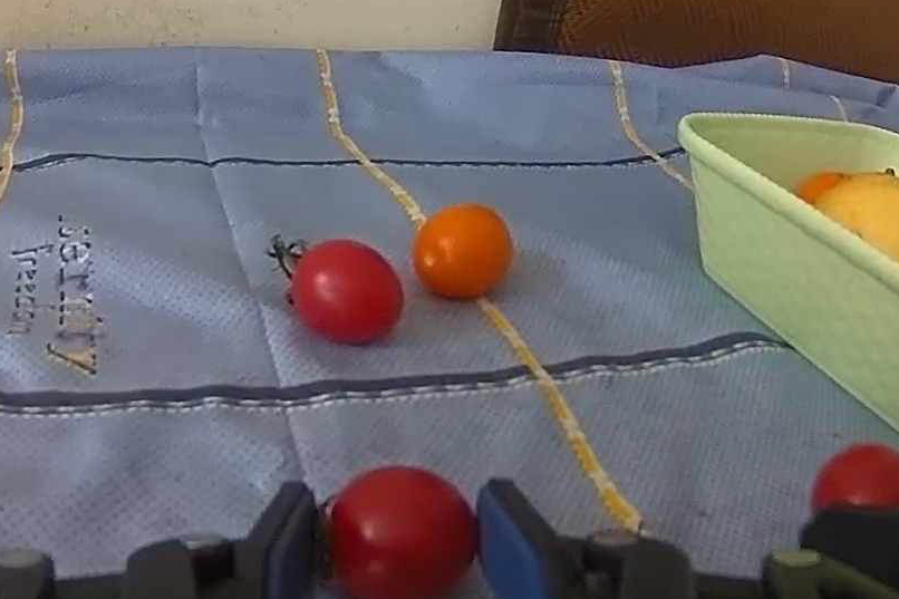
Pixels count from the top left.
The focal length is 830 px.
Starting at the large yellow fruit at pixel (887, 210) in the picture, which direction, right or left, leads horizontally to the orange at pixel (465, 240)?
left
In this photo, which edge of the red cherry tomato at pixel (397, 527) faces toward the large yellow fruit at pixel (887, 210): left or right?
right
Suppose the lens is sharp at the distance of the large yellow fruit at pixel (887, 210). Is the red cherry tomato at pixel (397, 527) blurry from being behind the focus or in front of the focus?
in front of the focus
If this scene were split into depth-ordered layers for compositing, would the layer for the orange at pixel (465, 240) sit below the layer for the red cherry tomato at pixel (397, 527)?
yes
